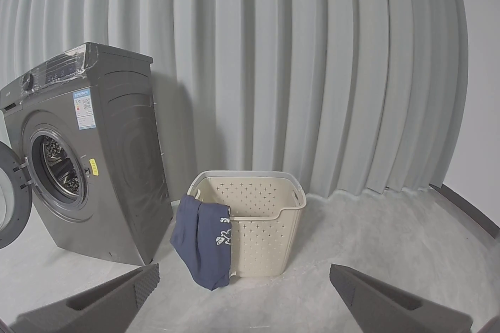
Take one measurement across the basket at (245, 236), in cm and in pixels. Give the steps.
Physical span ≈ 42.3 cm
Edge pixels: (245, 276), (247, 171)
Span in pixels = √((247 - 245)² + (276 - 171)²) = 105 px
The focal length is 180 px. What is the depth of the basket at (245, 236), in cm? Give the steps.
Depth = focal length × physical span / span in pixels = 180 × 42.3 / 105 = 72.5 cm
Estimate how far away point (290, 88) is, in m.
0.92
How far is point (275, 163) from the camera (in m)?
1.06
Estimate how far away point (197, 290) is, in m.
0.62
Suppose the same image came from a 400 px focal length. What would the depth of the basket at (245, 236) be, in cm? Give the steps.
Depth = focal length × physical span / span in pixels = 400 × 42.3 / 105 = 161.1 cm
